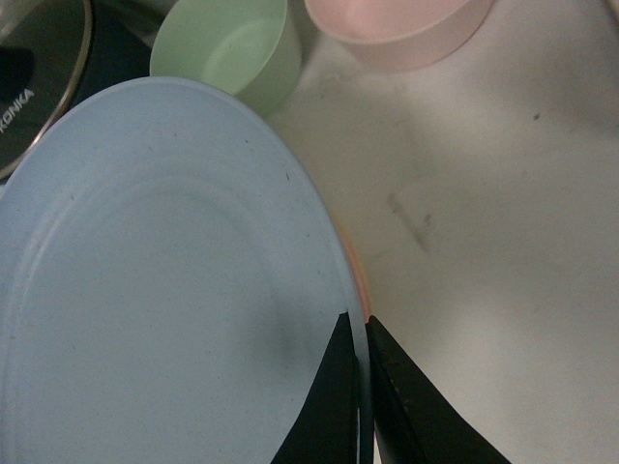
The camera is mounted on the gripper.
For the spot at pixel <155, 282> versus the spot at pixel <301, 386>, closer to the camera is the spot at pixel <301, 386>.
From where the picture was taken, the spot at pixel <224, 382> is about 12.8 cm away.
The photo places the spot at pixel <506, 448> at a depth of 17.7 cm.
Of the spot at pixel <570, 233> and the spot at pixel <166, 386>, nearest the camera position is the spot at pixel <166, 386>.
The distance of the spot at pixel <155, 282> from the spot at pixel <166, 386> is about 3.9 cm.
The photo places the spot at pixel <244, 426> at a depth of 12.2 cm.
